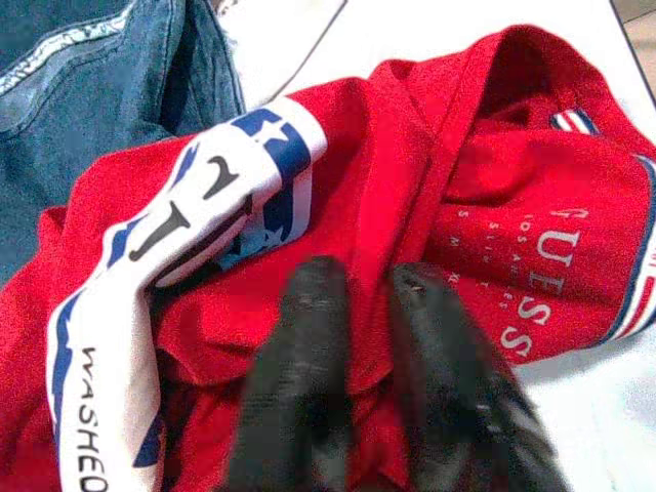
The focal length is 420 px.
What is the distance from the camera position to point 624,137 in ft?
0.427

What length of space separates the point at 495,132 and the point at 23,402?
0.167m

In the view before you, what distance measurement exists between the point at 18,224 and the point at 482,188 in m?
0.325

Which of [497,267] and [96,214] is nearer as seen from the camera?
[497,267]

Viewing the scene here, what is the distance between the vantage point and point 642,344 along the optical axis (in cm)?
11.8

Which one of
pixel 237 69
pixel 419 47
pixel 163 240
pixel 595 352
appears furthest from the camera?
pixel 237 69

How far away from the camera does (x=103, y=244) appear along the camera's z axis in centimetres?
12.3

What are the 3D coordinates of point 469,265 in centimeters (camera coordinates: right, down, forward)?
(3.8, 0.4, 11.3)

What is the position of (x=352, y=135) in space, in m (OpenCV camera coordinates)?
(0.006, -0.032, 0.114)

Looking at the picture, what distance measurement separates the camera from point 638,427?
118 mm

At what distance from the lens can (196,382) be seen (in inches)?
4.11

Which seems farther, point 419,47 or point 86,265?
point 419,47

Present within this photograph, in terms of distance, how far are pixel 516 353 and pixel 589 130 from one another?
7.8cm

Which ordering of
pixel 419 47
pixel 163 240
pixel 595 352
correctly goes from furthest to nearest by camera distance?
pixel 419 47, pixel 595 352, pixel 163 240

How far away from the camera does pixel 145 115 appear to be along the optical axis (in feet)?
0.776

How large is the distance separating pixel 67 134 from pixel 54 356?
238mm

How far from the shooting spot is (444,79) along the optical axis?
0.126 m

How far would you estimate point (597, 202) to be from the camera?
10.0 cm

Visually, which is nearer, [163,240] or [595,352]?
[163,240]

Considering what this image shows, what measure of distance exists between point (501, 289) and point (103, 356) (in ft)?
0.335

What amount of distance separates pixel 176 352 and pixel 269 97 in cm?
19.2

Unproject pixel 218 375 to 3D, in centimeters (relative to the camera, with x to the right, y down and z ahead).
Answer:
(-2.8, 3.1, 10.3)

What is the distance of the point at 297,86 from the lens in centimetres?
24.7
